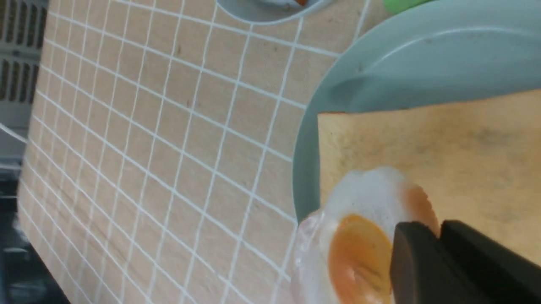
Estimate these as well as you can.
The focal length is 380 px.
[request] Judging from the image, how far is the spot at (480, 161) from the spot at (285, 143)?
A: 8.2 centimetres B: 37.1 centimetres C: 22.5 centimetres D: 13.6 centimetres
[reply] D
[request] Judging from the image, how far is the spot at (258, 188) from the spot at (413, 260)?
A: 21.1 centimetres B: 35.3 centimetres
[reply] A
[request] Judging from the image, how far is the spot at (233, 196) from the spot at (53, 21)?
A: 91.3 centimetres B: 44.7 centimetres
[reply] B
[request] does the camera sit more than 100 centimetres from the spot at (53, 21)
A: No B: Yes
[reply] A
